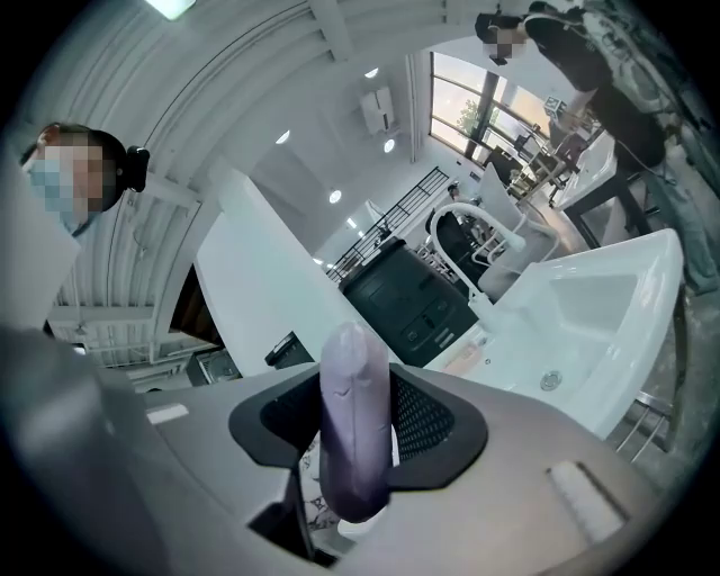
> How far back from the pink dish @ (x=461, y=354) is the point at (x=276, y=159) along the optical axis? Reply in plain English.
The distance from the camera to the point at (x=276, y=159) exceeds that to the pink dish @ (x=461, y=354) by 3.20 m.
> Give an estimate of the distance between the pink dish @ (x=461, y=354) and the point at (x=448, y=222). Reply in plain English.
Taking depth into account, the pink dish @ (x=461, y=354) and the point at (x=448, y=222) are 1.33 m apart.
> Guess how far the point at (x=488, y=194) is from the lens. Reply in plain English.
The distance between the lens and the point at (x=488, y=194) is 0.79 m.
